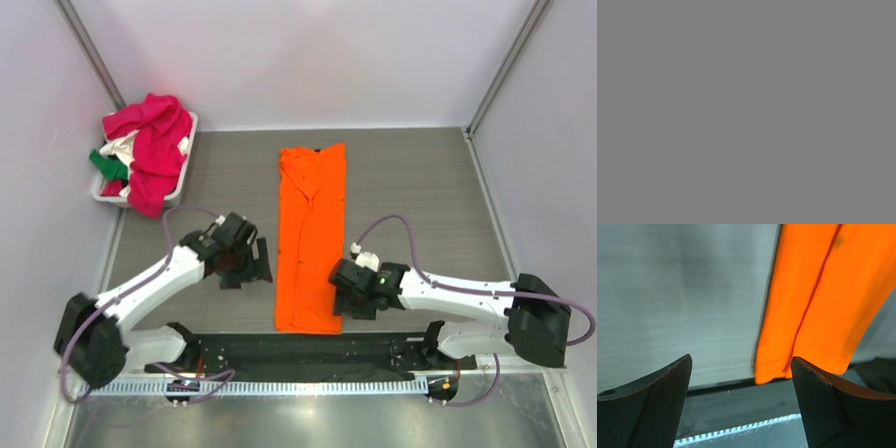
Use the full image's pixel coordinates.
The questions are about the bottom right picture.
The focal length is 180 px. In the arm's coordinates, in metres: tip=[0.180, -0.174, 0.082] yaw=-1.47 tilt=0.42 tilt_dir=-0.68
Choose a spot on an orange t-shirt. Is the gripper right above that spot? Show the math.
Orange t-shirt: pixel (821, 294)
Spot straight below the gripper: (724, 320)
Gap right in the picture ≈ 0.120 m
Gap up in the picture ≈ 0.020 m
Picture right, in the arm's axes = (cos(yaw), sin(yaw)) = (cos(-1.47), sin(-1.47)) = (0.101, -0.995)
Picture up, in the arm's axes = (-sin(yaw), cos(yaw)) = (0.995, 0.101)
Move = gap right × picture right + gap up × picture up = 0.120 × (0.101, -0.995) + 0.020 × (0.995, 0.101) = (0.032, -0.117) m
New position = tip + move = (0.180, -0.174) + (0.032, -0.117) = (0.212, -0.291) m
Distance to move = √(0.032² + (-0.117)²) = 0.121 m
Lined up (within 0.02 m)? 0.121 ≥ 0.02, so no
